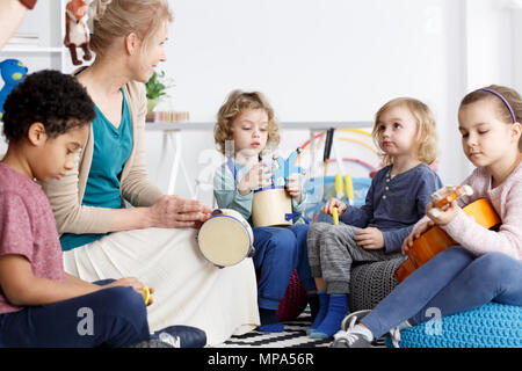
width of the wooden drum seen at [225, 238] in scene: 0.16 m
